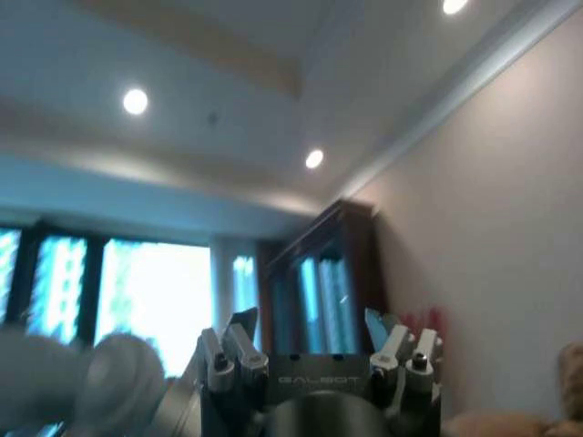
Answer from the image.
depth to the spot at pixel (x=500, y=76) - 166 centimetres
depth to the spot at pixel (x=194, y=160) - 235 centimetres
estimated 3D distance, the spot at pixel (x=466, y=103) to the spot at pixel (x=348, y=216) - 91 centimetres
